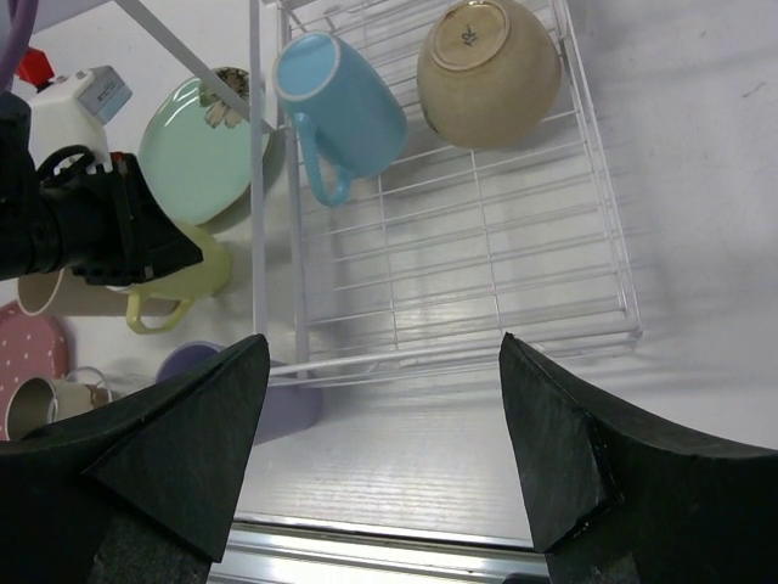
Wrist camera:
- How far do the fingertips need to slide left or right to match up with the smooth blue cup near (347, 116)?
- 3.6 cm to the left
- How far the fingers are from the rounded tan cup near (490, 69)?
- about 26.4 cm
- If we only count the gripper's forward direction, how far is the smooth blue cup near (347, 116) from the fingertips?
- about 24.7 cm
